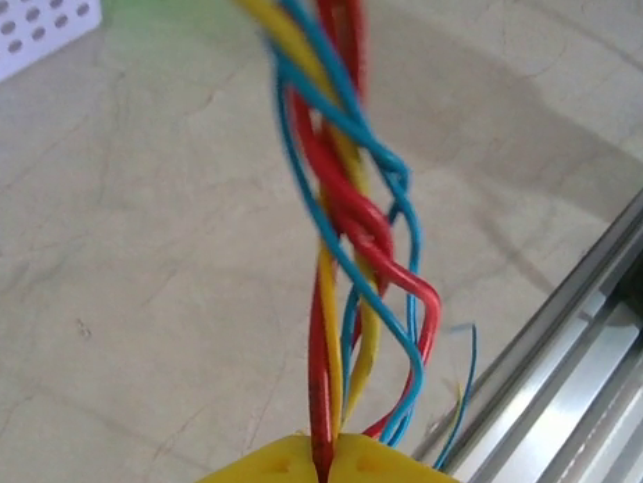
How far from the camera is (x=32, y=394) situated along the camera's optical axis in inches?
10.19

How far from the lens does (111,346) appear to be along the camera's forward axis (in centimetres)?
27.5

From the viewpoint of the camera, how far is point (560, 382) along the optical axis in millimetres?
326

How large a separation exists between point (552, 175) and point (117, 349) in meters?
0.305

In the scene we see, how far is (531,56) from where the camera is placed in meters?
0.424

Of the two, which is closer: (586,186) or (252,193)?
(252,193)

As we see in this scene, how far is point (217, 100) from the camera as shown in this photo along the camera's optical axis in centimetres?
34.4

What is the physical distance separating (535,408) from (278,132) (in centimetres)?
22.8

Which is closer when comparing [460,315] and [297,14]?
[297,14]

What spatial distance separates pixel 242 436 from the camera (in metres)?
0.274

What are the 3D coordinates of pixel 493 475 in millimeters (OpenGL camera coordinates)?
(95, -129, -295)

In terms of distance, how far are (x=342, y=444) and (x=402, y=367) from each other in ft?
0.756

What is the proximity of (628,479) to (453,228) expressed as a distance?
0.590ft

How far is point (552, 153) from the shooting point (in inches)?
15.45

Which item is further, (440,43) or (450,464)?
(440,43)

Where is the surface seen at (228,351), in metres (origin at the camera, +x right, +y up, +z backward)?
(-0.050, -0.059, -0.288)

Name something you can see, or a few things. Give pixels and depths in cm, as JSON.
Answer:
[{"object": "braid", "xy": [347, 206], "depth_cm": 8.2}]

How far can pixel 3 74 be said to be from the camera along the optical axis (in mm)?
308
